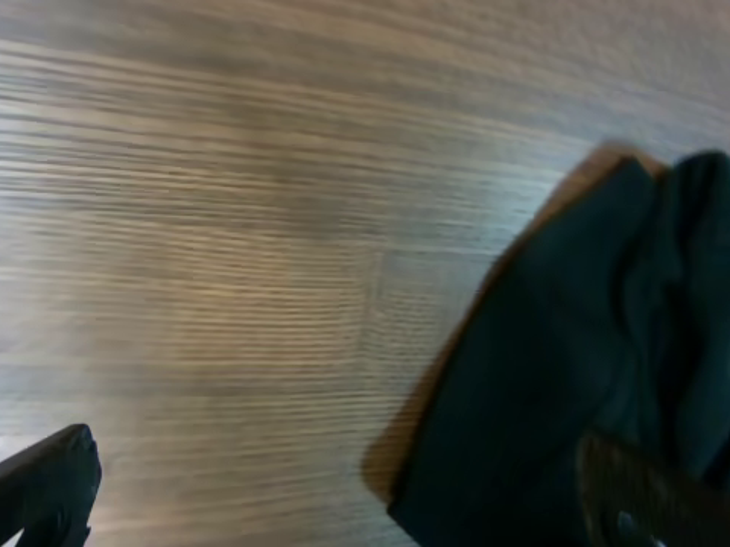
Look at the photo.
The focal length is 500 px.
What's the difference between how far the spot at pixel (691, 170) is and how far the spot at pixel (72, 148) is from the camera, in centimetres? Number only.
6.7
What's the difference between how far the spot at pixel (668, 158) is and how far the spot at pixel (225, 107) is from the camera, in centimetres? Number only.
7.1
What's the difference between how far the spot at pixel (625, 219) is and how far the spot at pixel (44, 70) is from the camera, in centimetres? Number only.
7.5
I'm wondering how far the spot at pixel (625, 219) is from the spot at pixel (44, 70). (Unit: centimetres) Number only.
19.4
